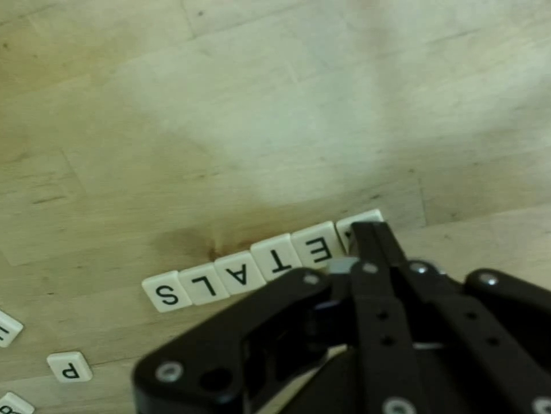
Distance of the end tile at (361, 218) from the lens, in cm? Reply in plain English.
The end tile at (361, 218) appears at a camera distance of 17.1 centimeters.

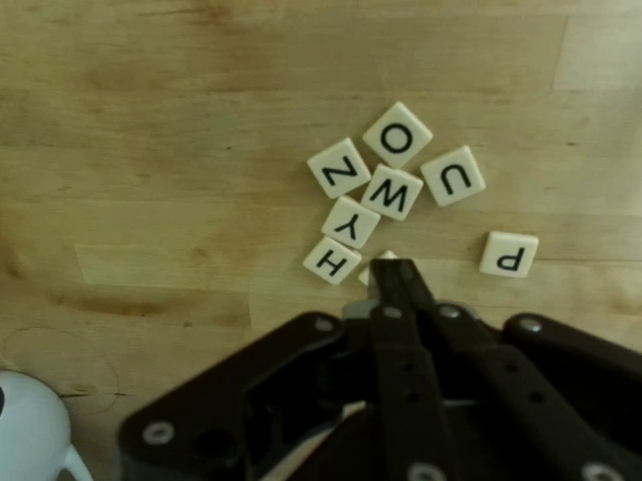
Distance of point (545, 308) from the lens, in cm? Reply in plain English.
Point (545, 308) appears at a camera distance of 21.7 centimeters.

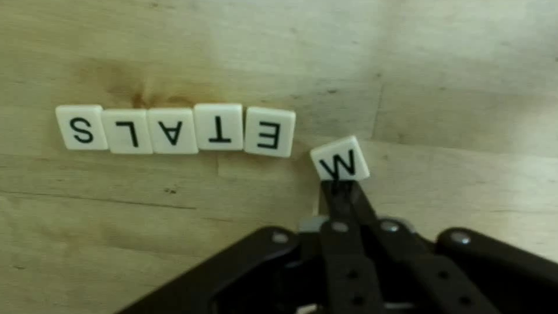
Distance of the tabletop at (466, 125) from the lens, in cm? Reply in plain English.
The tabletop at (466, 125) appears at a camera distance of 16.4 centimeters.

